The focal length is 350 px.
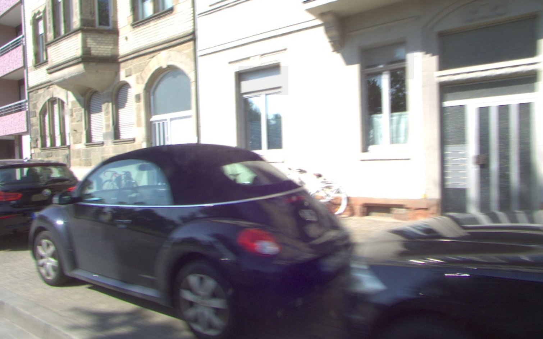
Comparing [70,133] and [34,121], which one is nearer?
[70,133]

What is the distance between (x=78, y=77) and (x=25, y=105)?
34.6ft

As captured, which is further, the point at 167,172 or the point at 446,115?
the point at 446,115

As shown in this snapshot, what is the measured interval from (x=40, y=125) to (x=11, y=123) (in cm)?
339

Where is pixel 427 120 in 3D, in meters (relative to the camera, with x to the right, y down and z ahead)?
(2.81, -0.85, 6.27)

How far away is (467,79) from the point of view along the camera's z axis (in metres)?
5.94

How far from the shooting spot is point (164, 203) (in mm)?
2984

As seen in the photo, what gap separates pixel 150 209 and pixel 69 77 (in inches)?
439

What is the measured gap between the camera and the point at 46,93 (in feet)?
49.0

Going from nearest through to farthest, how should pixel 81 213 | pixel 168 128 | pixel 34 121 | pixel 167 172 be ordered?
pixel 167 172
pixel 81 213
pixel 168 128
pixel 34 121

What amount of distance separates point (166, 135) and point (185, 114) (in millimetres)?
1076

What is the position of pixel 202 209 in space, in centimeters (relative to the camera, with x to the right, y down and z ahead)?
(-53, 30, 277)

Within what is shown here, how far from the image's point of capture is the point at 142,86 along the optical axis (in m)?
11.0

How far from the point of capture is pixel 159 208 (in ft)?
9.89

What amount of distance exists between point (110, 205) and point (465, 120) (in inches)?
226

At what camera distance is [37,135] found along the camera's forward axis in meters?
15.6

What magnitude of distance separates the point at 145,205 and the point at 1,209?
406 cm

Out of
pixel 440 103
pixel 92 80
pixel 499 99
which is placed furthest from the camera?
pixel 92 80

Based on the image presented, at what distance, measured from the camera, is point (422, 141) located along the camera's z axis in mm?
6306

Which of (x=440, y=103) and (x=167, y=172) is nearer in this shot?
(x=167, y=172)

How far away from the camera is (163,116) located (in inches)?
421

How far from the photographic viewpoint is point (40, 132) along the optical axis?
50.6 ft

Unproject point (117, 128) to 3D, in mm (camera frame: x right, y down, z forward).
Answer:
(-5195, -1331, 12067)
